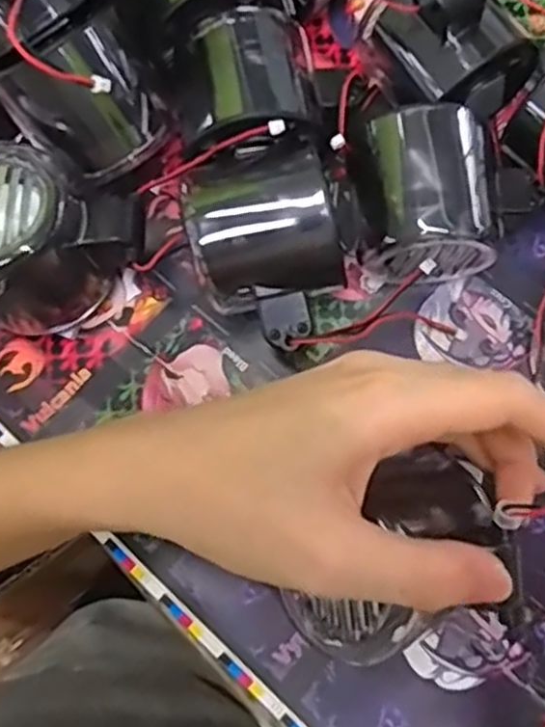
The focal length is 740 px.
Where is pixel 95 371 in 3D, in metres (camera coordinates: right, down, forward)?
(-0.072, 0.002, 0.312)

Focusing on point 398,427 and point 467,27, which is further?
point 467,27

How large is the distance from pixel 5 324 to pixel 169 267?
0.236 ft

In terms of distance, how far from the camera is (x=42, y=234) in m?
0.269

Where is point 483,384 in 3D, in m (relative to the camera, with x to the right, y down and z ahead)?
(0.059, 0.005, 0.203)

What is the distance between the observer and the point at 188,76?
0.306m

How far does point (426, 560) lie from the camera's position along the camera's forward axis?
0.651 ft

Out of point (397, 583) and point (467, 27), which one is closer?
point (397, 583)

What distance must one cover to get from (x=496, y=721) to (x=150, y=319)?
0.659 feet

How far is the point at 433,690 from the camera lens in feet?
0.893

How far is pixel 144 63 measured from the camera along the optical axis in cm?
31.0

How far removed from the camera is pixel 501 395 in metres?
0.204

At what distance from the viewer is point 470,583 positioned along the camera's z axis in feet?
0.666

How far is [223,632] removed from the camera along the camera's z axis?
0.284 metres

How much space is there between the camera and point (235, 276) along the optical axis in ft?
0.912

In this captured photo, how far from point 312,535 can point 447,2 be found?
19.0cm

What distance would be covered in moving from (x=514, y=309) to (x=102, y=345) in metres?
0.171

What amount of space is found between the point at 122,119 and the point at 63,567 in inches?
13.47

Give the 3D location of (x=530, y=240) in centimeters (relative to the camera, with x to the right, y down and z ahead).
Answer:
(11.0, -5.3, 30.7)

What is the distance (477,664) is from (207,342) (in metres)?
0.160
